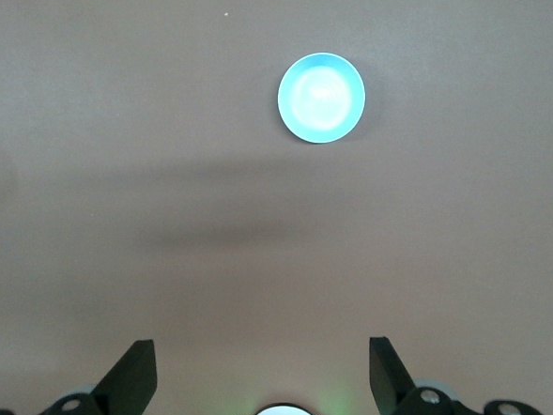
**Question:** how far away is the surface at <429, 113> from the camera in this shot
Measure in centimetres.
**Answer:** ~53.0 cm

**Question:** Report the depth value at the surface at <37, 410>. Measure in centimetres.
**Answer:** ~75.7 cm

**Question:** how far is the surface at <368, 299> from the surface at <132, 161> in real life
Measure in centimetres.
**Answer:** ~45.5 cm

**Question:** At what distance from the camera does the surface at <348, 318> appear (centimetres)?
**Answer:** ~63.2 cm

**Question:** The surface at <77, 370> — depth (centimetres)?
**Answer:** ~71.9 cm

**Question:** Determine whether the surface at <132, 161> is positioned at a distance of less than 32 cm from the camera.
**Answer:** no

